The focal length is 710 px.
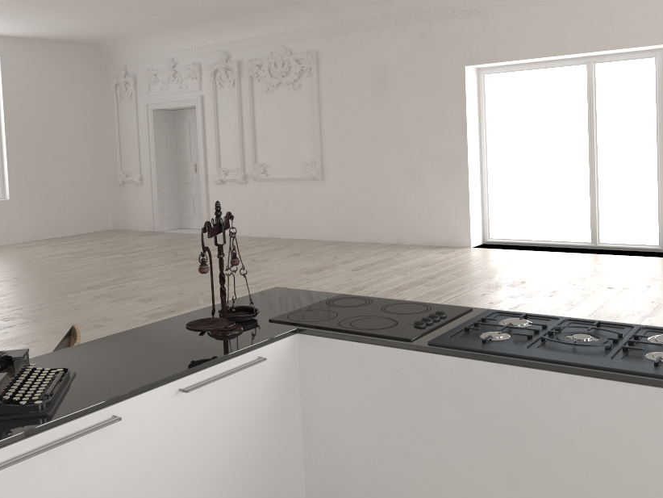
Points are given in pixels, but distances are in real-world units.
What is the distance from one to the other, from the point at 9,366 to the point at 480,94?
919 cm

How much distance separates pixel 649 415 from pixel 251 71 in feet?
36.0

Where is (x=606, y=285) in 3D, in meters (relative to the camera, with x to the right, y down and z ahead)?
(2.82, 0.36, 7.42)

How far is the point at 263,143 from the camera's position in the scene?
40.3 feet

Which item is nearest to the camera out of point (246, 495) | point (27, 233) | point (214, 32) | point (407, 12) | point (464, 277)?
point (246, 495)

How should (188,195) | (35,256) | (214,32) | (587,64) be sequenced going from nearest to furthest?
(587,64) < (35,256) < (214,32) < (188,195)

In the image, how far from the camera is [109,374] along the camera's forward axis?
2205mm

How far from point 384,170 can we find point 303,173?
1570 millimetres

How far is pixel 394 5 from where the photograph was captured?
10367mm

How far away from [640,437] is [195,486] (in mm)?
1314

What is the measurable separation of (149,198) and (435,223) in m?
6.25

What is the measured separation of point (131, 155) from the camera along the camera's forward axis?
14319 millimetres

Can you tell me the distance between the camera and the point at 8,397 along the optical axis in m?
1.89

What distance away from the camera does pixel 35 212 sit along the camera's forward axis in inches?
532

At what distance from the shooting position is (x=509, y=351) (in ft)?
7.40

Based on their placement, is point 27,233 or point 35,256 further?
point 27,233

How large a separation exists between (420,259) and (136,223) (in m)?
7.20

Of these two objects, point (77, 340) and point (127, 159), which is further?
point (127, 159)

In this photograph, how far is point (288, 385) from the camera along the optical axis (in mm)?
2645

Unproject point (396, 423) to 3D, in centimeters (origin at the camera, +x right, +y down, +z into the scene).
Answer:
(22, 58, 248)

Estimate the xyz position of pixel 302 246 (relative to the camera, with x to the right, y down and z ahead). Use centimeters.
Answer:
(-45, -4, 1118)

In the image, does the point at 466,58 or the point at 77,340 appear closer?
the point at 77,340

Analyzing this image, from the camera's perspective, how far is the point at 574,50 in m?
9.07
